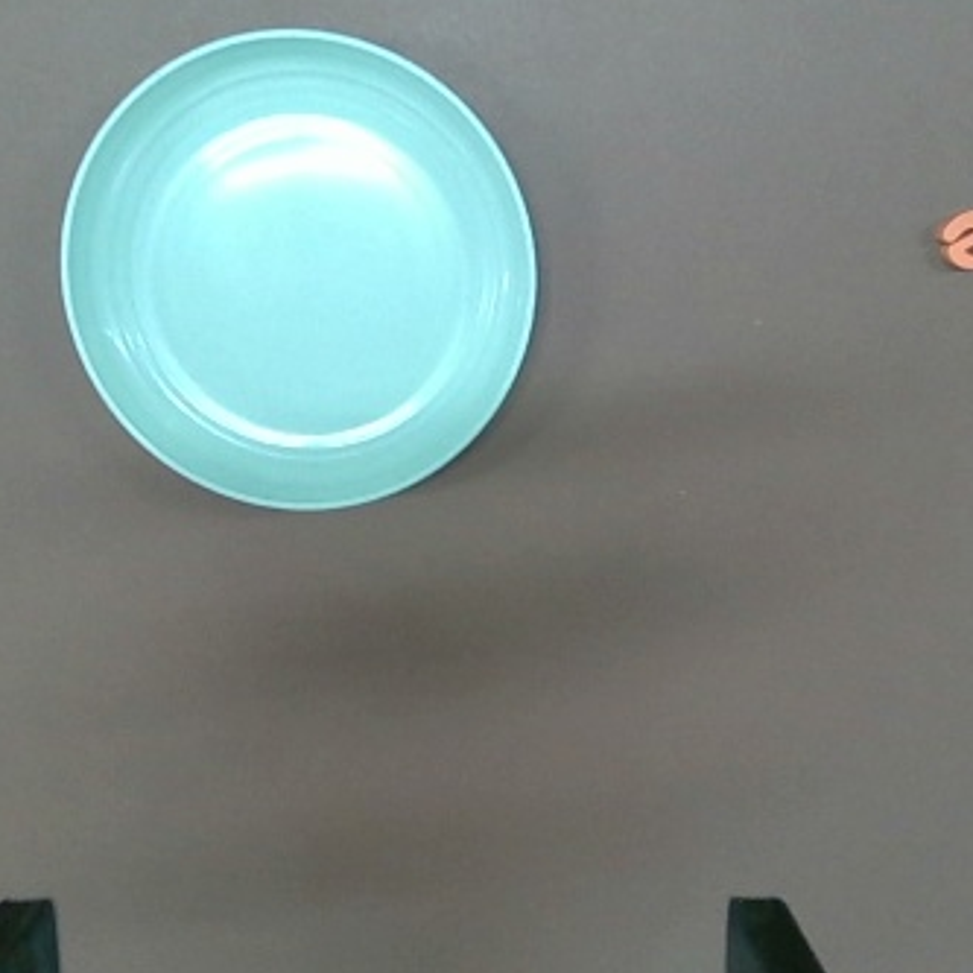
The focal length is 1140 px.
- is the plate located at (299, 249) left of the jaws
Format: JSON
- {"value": true}
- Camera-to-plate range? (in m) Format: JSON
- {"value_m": 0.487}
